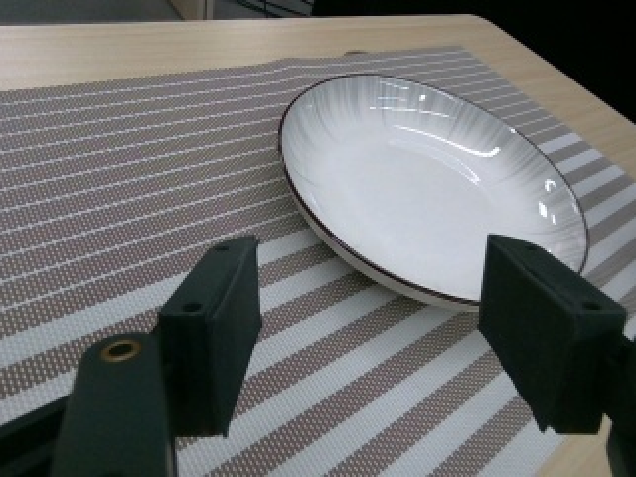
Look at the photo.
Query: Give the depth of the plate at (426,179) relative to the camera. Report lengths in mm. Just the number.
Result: 279
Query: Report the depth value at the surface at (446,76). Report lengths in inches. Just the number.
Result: 15.5
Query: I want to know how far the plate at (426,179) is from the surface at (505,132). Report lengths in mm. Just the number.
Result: 69
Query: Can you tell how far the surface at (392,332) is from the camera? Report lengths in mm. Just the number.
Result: 204
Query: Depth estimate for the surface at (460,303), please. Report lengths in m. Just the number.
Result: 0.182
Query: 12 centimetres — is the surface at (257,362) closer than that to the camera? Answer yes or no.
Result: No.
